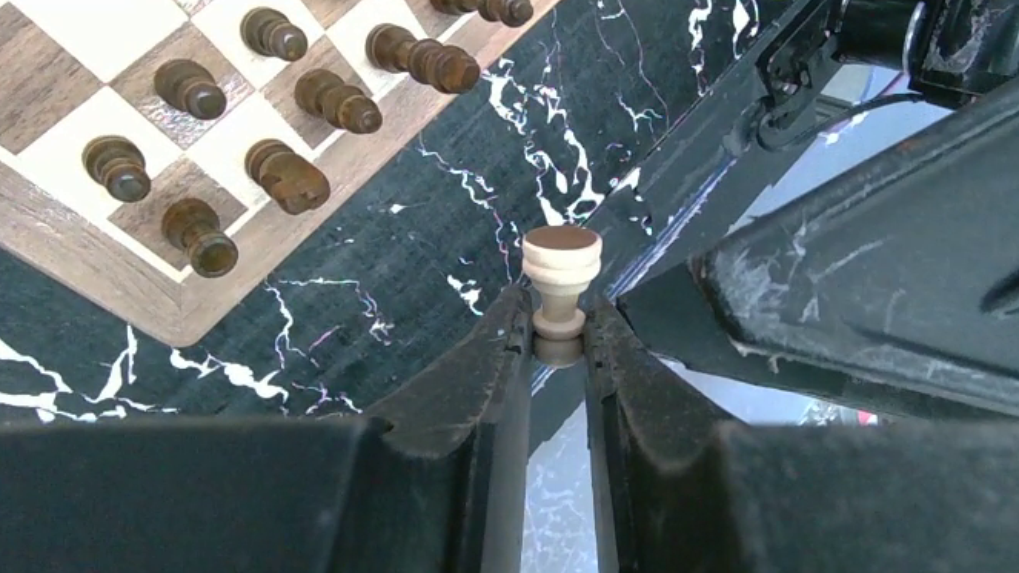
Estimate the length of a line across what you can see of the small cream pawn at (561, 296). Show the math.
Real size ~ 2.2 cm
Endpoints: (561, 226), (561, 340)
Size in the image = 340 - 226 = 114 px
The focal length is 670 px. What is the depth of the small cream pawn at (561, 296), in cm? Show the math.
Distance from the camera = focal length * real size / size in the image = 670 * 2.2 / 114 = 12.9 cm
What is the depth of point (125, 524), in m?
0.030
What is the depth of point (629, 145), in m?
0.395
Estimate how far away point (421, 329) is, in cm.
34.2
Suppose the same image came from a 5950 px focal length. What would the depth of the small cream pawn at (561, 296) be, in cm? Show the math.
Distance from the camera = focal length * real size / size in the image = 5950 * 2.2 / 114 = 114.8 cm
